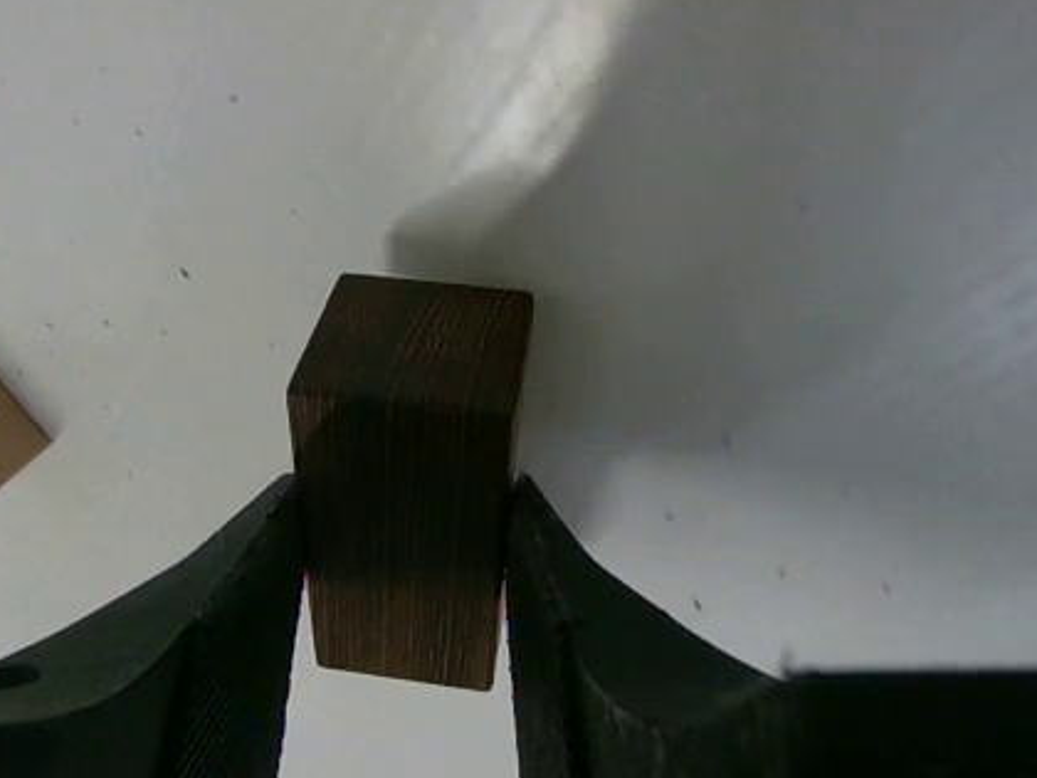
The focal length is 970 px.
Input: how wide the block @ (408, 376) is in cm? Round it. Tell me briefly.
Output: Best guess: 3 cm.
Input: Distance of the block @ (408, 376) from the lens in cm? Round it. Answer in a sentence.
Output: It's 13 cm away.
